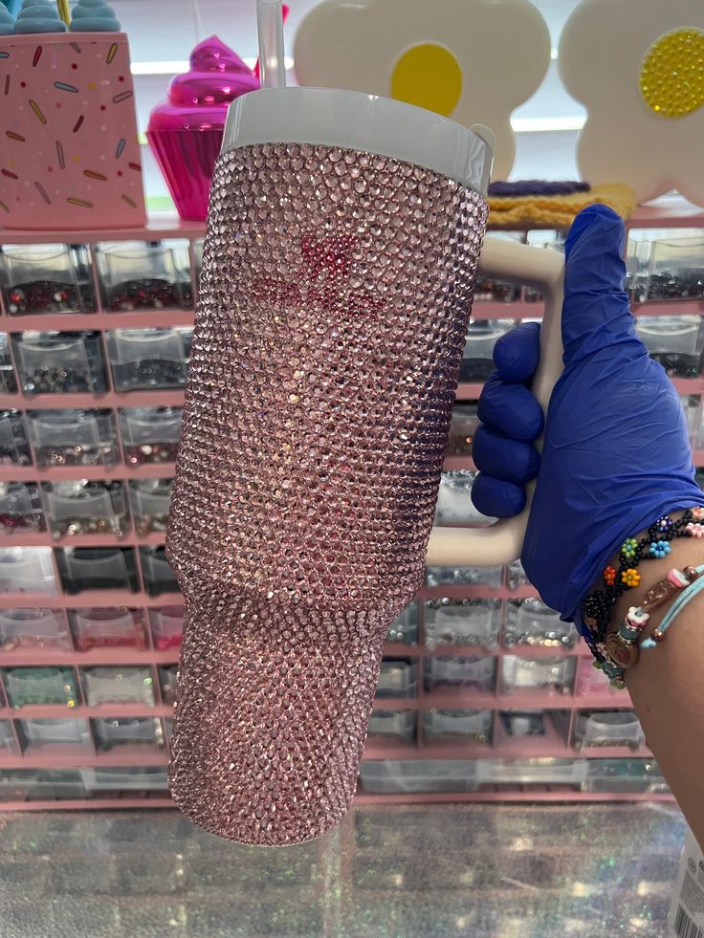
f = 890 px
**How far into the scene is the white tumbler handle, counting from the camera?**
0.401m.

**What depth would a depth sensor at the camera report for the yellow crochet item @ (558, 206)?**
0.519m.

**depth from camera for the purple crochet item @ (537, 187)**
0.539m.

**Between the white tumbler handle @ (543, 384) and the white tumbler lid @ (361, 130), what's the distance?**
0.160m.

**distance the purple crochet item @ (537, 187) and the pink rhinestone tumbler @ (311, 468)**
0.322m.

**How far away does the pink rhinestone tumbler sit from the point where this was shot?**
0.295m.

